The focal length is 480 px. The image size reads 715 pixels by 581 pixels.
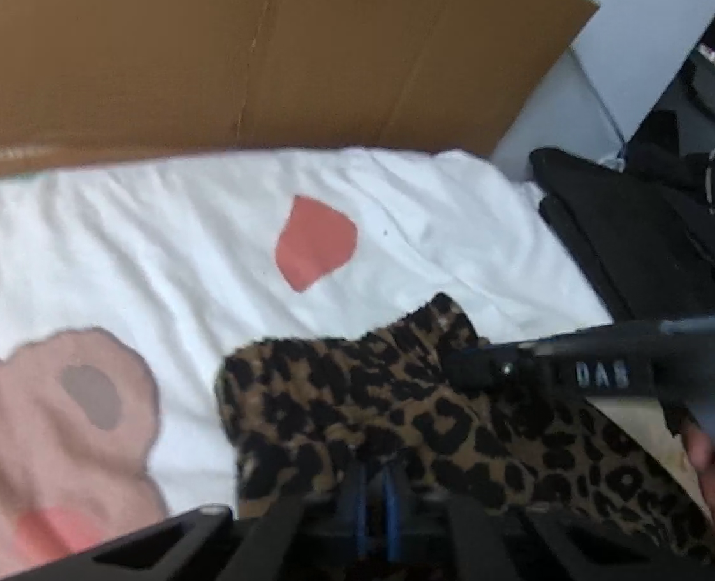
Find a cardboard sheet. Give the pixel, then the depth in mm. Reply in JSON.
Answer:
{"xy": [181, 42], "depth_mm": 284}

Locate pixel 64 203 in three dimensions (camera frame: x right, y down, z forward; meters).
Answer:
(-0.181, -0.061, 0.250)

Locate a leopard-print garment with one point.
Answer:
(436, 418)

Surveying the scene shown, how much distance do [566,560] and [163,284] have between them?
22.6cm

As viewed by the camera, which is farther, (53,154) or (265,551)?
(53,154)

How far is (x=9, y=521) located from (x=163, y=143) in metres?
0.295

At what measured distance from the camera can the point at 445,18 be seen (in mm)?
300

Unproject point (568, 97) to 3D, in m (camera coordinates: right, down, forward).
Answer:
(0.204, -0.199, 0.407)

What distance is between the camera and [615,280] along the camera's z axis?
34.5 centimetres

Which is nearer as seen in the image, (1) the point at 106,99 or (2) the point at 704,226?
(1) the point at 106,99

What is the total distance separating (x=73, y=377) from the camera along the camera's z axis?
182 mm

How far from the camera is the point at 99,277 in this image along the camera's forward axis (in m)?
0.223

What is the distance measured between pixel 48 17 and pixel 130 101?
0.099 meters

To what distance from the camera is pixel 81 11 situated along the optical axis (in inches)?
9.53

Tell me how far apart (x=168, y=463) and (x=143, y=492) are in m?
0.017

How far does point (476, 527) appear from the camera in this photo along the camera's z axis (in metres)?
0.074

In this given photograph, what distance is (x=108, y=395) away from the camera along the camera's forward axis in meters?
0.183

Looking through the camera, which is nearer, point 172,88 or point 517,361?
point 517,361

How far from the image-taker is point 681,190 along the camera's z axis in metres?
0.502
